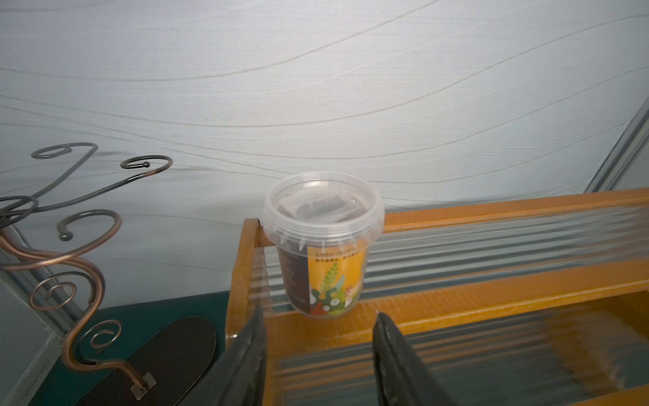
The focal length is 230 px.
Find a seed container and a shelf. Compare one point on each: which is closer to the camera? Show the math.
Seed container: at (323, 246), depth: about 11.1 cm
Shelf: at (492, 298), depth: about 15.0 cm
Comparison: 11.1 < 15.0
Closer: seed container
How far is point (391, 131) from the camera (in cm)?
39.7
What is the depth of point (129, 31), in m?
0.270
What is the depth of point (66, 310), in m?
0.441
